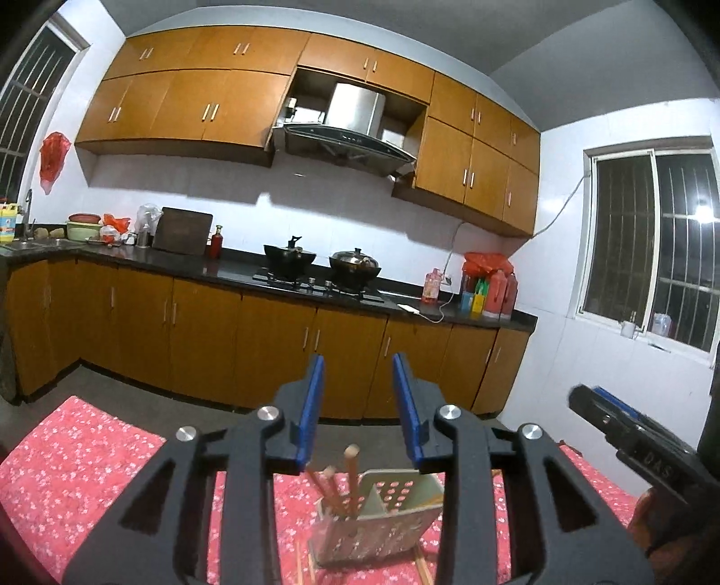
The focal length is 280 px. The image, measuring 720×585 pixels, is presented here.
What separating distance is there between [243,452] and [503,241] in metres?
2.58

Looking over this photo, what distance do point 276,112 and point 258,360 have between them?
1.40m

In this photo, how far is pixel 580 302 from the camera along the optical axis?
4.789ft

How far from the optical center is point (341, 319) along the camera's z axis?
1401 mm

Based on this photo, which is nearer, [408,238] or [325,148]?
[325,148]

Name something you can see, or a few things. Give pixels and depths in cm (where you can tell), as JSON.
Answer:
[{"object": "red flowered tablecloth", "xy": [81, 468]}, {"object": "perforated utensil holder", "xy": [383, 522], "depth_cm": 20.1}]

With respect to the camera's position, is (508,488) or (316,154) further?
(316,154)

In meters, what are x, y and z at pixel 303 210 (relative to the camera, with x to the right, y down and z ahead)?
(-0.377, -0.566, 1.810)

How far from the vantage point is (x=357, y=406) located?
60.30 inches

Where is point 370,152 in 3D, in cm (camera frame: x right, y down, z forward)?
(6.4, -82.8, 147.3)

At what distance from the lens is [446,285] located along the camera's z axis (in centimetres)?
215.3

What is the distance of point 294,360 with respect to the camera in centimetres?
138.0

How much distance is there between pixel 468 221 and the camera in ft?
6.79

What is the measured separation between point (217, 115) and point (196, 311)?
114.0 centimetres

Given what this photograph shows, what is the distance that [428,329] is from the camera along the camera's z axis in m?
1.53

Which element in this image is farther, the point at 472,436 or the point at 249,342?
the point at 249,342

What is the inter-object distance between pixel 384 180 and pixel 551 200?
1.34m

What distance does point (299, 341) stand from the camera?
1369 millimetres
